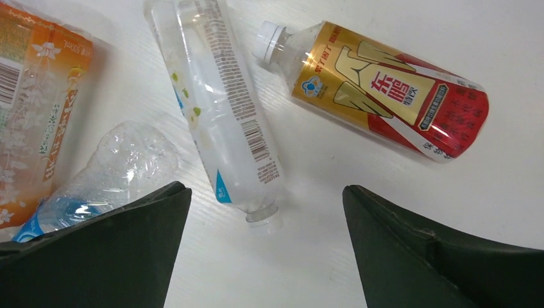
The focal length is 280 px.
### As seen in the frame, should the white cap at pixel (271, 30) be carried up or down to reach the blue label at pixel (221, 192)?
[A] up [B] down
[B]

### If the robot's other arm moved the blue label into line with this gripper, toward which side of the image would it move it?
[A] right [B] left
[A]

